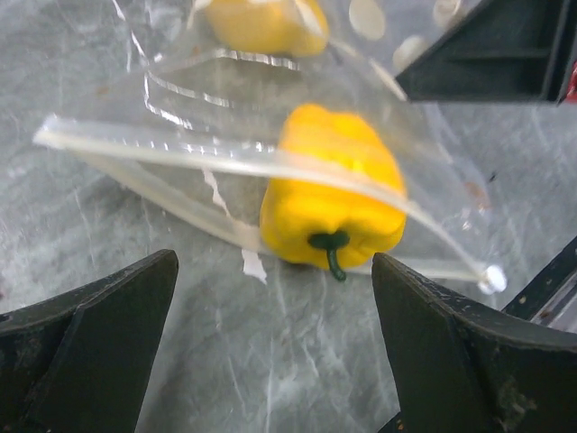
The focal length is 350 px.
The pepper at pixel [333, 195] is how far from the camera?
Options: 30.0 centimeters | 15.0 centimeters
15.0 centimeters
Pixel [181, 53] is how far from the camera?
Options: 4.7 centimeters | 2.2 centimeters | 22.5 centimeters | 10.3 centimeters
22.5 centimeters
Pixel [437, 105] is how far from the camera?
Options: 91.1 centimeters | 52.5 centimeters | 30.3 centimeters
30.3 centimeters
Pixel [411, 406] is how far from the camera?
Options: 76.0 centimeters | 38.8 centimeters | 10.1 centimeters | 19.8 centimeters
10.1 centimeters
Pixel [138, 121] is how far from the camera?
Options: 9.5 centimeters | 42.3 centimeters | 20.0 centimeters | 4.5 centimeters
20.0 centimeters
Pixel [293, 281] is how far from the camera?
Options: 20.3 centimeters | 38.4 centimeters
20.3 centimeters
